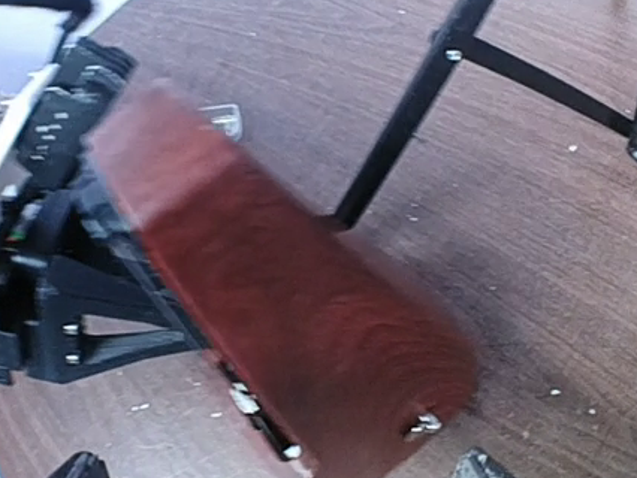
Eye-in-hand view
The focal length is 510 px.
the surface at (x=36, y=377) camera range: 0.193 m
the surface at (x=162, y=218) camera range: 0.090 m
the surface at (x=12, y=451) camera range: 0.294 m
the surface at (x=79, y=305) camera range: 0.175 m
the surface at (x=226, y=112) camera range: 0.399 m
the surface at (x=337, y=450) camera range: 0.175 m
